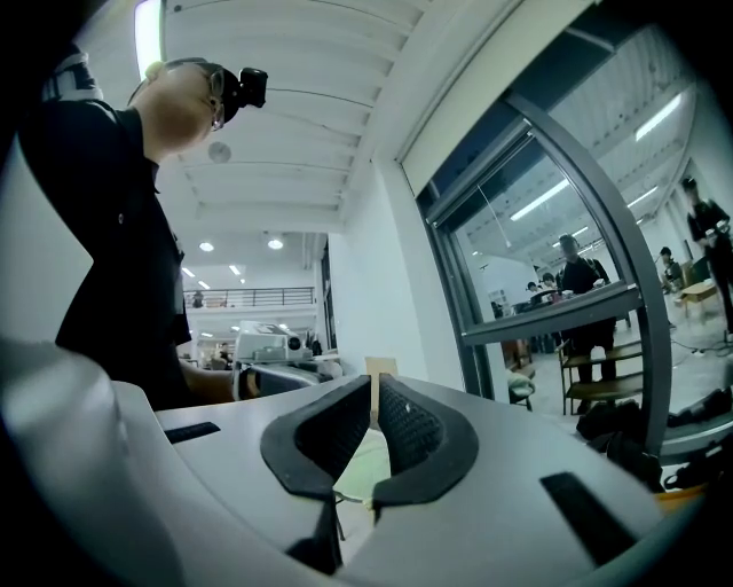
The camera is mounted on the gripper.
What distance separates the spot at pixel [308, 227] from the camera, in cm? The depth is 208 centimeters.
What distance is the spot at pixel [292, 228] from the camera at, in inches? 80 inches, roughly.
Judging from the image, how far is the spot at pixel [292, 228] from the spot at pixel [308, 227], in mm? Best guess: 212 millimeters.
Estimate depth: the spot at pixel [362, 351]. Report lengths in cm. The depth is 165 centimeters.
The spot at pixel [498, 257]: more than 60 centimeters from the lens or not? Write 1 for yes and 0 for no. 1
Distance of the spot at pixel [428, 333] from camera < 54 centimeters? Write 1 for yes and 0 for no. 0
